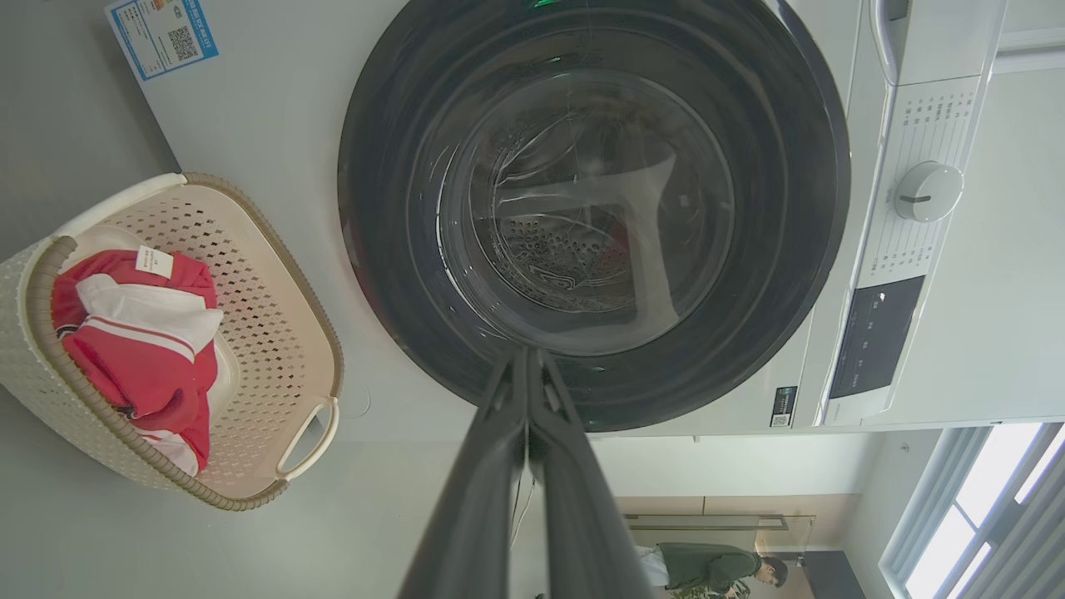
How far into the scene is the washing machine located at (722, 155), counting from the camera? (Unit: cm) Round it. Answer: roughly 37 centimeters
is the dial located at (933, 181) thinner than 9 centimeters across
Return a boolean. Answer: true
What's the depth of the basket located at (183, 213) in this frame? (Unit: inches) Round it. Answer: roughly 15 inches
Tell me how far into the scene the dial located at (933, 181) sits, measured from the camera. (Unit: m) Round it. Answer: roughly 0.32 meters
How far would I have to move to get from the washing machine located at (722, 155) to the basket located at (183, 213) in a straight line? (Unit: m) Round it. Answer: roughly 0.51 meters
